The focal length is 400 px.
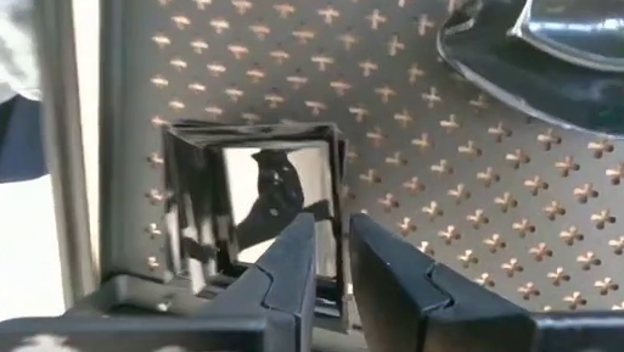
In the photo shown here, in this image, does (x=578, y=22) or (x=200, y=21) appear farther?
(x=200, y=21)

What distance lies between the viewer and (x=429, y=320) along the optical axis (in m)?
0.061

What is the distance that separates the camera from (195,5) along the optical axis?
0.145 metres

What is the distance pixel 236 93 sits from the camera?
0.150 meters

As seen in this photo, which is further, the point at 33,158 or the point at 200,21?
the point at 33,158

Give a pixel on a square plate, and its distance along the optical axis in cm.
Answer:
(257, 211), 14.9 cm

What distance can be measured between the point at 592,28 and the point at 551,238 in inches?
2.76

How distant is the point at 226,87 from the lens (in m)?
0.150

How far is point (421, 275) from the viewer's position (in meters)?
0.072

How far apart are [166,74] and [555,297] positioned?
16.9 cm

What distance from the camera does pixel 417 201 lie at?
5.79 inches

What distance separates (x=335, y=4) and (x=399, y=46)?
27 millimetres

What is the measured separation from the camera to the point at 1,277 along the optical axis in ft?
1.925

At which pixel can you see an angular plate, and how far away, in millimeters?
(572, 35), 115 millimeters

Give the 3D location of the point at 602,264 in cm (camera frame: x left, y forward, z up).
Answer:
(-10.2, 14.0, -3.1)

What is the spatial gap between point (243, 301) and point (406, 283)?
1.12 inches

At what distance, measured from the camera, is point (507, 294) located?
5.87 inches

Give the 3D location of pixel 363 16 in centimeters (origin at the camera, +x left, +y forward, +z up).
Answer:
(-1.8, 13.5, 5.5)

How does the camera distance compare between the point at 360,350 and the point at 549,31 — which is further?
the point at 360,350
